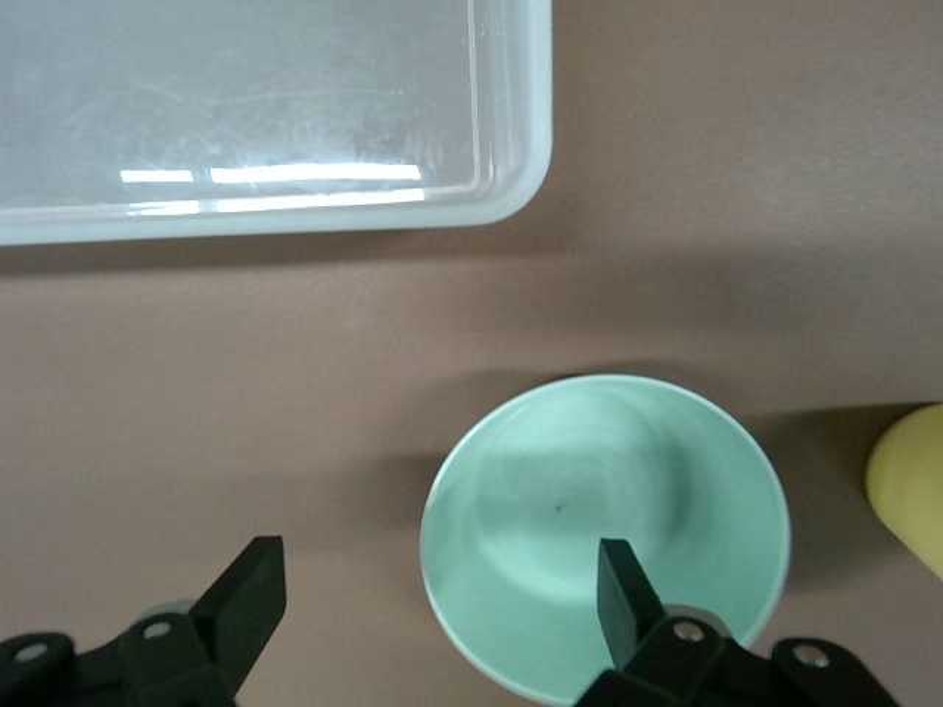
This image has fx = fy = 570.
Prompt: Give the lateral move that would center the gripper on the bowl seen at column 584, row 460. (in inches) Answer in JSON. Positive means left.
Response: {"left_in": -2.0}

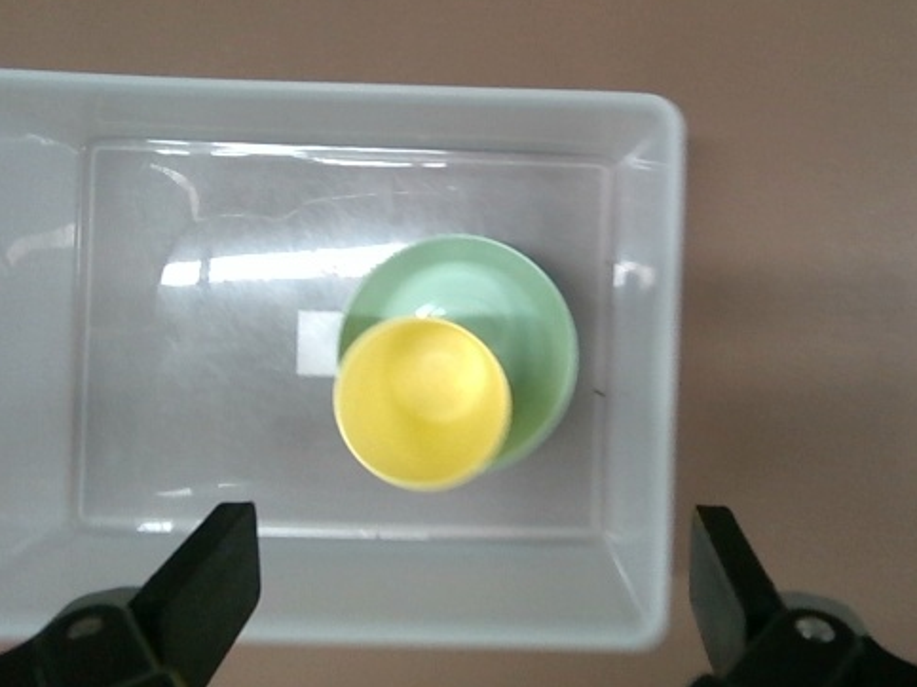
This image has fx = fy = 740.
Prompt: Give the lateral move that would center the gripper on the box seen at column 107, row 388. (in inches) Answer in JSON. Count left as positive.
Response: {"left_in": 8.6}

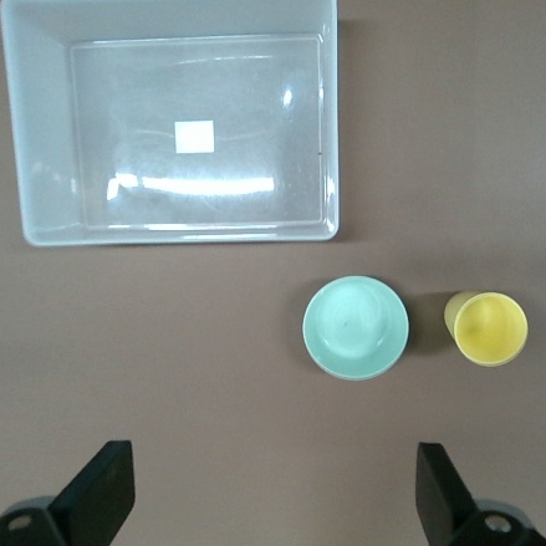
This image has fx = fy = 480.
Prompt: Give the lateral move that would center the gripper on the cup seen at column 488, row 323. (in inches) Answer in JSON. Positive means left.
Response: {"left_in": -8.7}

